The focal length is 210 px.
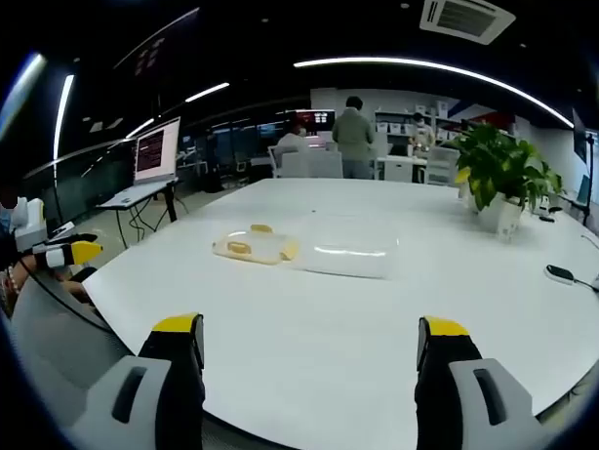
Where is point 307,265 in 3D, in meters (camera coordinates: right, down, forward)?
(0.015, 0.076, 0.380)

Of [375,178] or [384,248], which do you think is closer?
[384,248]

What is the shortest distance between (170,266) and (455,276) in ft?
1.92

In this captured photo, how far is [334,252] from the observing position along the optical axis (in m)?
0.42

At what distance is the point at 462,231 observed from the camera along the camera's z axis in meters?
0.45

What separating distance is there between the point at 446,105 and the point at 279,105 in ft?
15.79

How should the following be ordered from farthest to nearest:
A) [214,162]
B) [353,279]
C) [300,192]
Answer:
[214,162], [300,192], [353,279]

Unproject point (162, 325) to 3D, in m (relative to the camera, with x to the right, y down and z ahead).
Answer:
(-0.072, 0.052, 0.080)

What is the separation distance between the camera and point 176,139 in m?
0.64

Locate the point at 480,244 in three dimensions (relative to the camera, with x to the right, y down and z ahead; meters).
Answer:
(0.463, 0.048, 0.375)

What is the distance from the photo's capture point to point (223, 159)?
5.08 metres

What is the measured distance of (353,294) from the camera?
29.7 cm

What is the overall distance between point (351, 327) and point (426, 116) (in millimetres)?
6207

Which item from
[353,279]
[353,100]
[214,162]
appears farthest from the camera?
[214,162]

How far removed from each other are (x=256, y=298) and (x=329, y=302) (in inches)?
4.45

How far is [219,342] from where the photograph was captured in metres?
0.22

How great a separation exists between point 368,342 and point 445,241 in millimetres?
355

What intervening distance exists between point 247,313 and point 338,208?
488mm

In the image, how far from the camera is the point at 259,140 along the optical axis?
5.05 metres

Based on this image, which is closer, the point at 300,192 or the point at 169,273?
the point at 169,273

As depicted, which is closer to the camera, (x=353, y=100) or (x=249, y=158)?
(x=353, y=100)

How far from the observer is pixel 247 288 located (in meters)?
0.33

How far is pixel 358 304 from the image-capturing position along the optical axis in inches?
10.88
